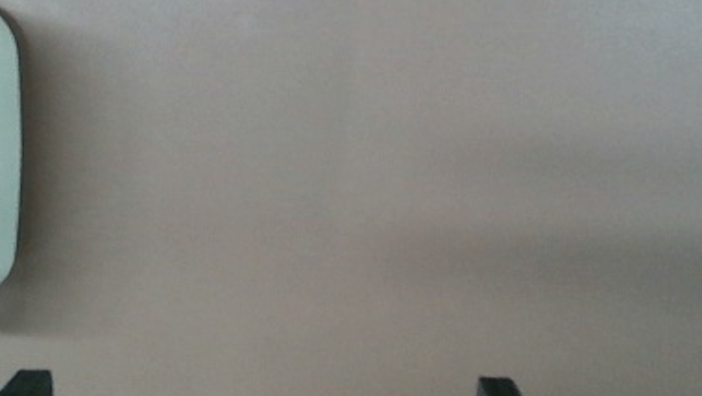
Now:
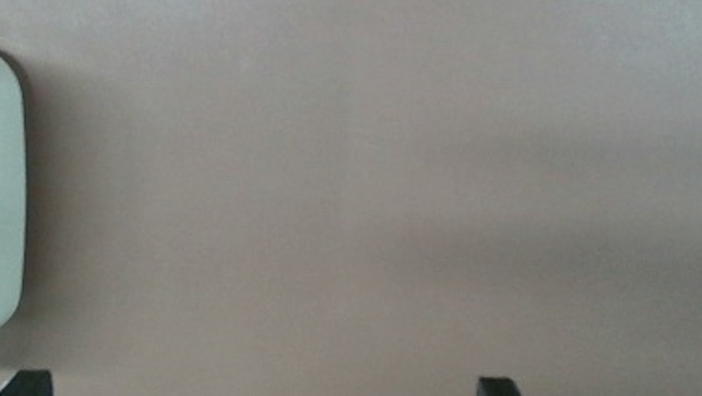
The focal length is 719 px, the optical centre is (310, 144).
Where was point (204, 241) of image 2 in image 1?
[202, 203]
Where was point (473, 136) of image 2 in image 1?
[478, 98]
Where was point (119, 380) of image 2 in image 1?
[114, 345]
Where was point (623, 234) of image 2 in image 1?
[630, 200]
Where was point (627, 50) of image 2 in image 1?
[636, 11]
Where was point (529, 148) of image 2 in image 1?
[535, 111]
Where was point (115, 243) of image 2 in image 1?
[111, 205]
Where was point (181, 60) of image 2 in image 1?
[181, 17]
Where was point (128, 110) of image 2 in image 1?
[126, 68]
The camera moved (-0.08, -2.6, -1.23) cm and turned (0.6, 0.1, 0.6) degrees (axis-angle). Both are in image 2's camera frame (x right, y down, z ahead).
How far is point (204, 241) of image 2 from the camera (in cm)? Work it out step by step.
Match in image 1: (202, 203)
Lens distortion: small
With the camera's turn undone = (202, 203) rotated by (-0.6, -0.1, -0.6) degrees = (201, 212)
Parallax in y = 212 - 241 = -29 px
Pixels from centre = 212 - 144 = 68 px
Depth = (focal length · move down - pixels from centre · move ahead) / parallax = (719 · (-2.6) - 68 · (-1.23)) / (-29) = (-1869.4 - (-83.64)) / (-29) = -1785.76 / (-29) = 61.6 cm
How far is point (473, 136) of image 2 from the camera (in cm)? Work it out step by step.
Match in image 1: (478, 98)
Lens distortion: small
With the camera's turn undone = (478, 98) rotated by (-0.6, -0.1, -0.6) degrees = (476, 104)
Parallax in y = 104 - 136 = -32 px
Pixels from centre = 104 - 144 = -40 px
Depth = (focal length · move down - pixels from centre · move ahead) / parallax = (719 · (-2.6) - (-40) · (-1.23)) / (-32) = (-1869.4 - 49.2) / (-32) = -1918.6 / (-32) = 60.0 cm
